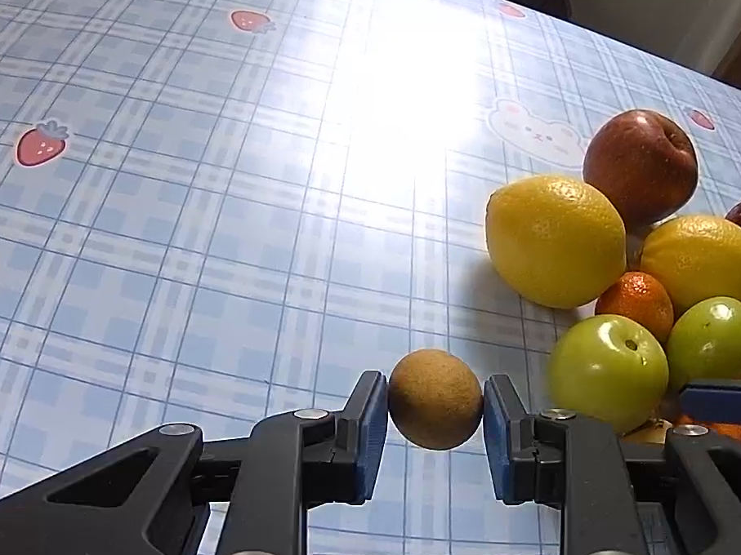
- If a tracker's offset is estimated x minus true x (rightward positive), and it put the estimate on the red apple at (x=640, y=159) when the truth was the small brown fruit at (x=436, y=402), is the offset positive or negative?
A. negative
B. positive
- B
- From this camera angle, which side of the red apple should you search to find the small brown fruit at (x=436, y=402): left or right?
A. left
B. right
- A
- Assuming the red apple and the small brown fruit at (x=436, y=402) were identical in real size, which would cover fewer pixels, the red apple or the small brown fruit at (x=436, y=402)?
A. the red apple
B. the small brown fruit
- A
